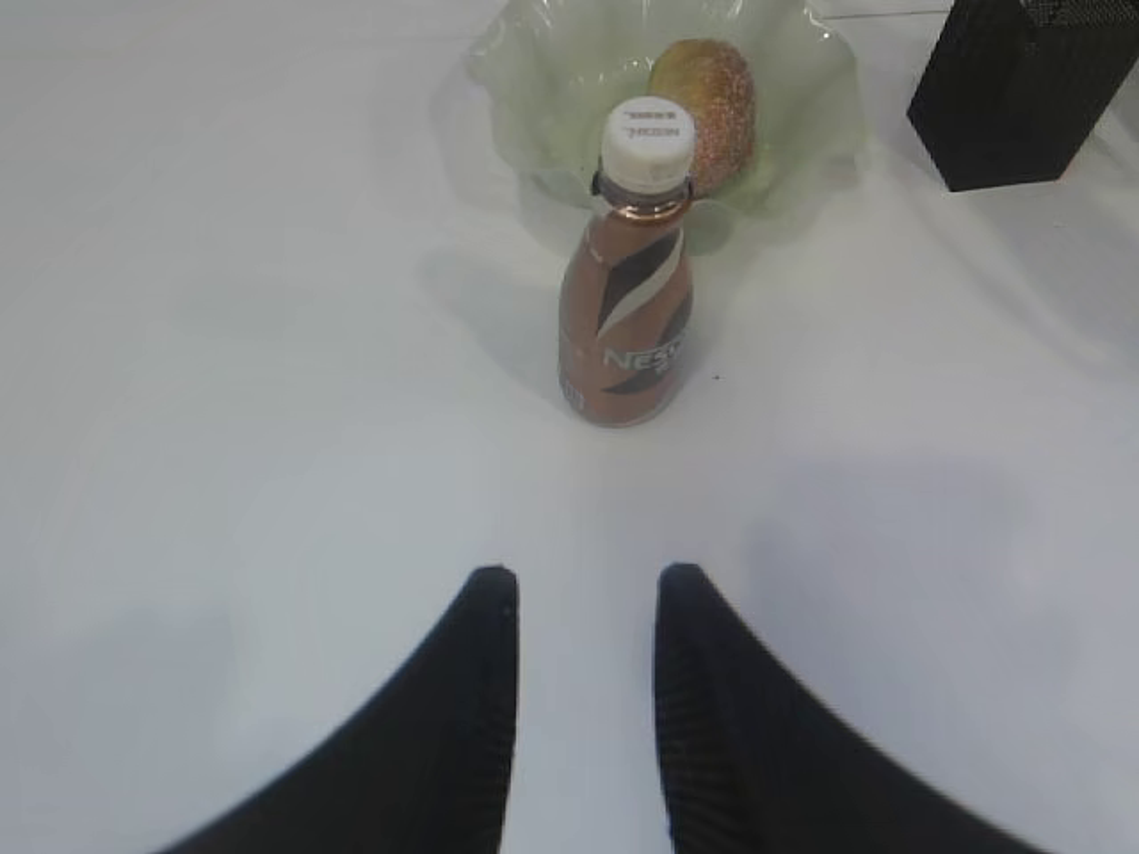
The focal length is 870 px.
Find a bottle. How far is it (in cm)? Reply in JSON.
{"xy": [627, 289], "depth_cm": 34.4}
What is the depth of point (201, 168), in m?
0.51
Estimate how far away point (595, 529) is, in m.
0.40
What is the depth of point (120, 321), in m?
0.45
